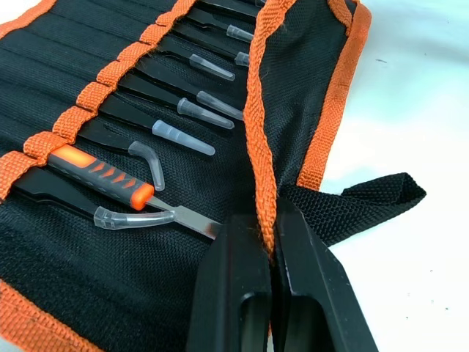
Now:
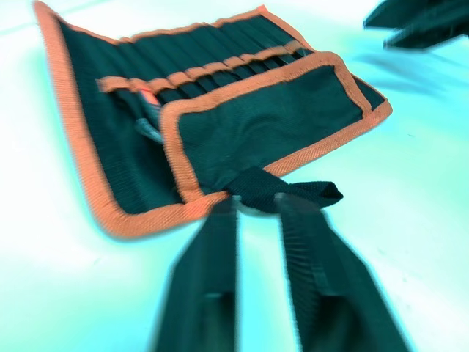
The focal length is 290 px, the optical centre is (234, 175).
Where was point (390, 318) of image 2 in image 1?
on the gripper
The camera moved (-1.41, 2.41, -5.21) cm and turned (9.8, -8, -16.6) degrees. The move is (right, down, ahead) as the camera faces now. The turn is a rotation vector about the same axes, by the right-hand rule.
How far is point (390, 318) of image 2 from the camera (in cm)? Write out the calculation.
Match in image 1: it moves with the camera, so can't triangulate
Estimated depth ≈ 5.8 cm
